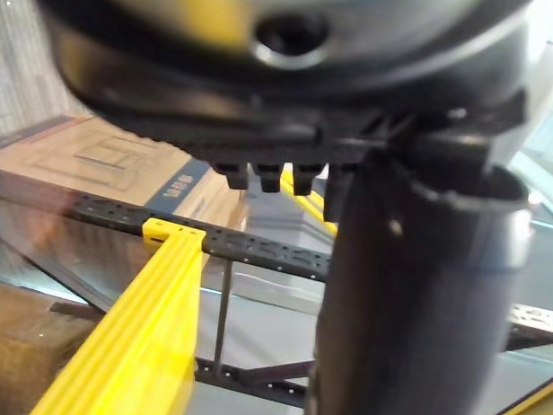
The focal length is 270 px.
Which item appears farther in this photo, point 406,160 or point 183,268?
point 183,268

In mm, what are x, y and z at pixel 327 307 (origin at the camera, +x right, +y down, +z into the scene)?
(13, 25, 66)

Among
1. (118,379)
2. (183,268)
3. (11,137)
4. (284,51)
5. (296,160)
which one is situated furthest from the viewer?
(11,137)

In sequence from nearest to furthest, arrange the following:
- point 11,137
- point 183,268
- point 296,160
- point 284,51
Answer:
point 284,51 < point 296,160 < point 183,268 < point 11,137

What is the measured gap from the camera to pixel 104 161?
84.5 cm

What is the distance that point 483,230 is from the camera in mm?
41

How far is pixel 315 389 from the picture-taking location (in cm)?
7.1

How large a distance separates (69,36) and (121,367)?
331 millimetres

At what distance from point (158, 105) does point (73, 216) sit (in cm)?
57.0

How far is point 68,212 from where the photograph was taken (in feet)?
1.639

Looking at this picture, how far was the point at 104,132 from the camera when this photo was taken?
100.2cm

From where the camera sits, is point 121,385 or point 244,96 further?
point 121,385

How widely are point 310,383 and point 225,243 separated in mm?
410

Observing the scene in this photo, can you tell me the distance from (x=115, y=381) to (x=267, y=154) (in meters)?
0.319

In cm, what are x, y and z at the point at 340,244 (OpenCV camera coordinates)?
(1.5, 0.9, 6.2)

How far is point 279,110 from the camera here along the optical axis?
49mm

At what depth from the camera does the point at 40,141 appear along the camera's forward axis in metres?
0.892

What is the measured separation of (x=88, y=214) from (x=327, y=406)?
555 mm

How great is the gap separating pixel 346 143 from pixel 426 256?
1.05 inches

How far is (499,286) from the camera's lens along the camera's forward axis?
1.63 inches

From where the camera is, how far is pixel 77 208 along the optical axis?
0.499m

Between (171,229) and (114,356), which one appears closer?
(114,356)

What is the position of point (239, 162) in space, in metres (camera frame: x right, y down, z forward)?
(-0.010, -0.012, 0.076)
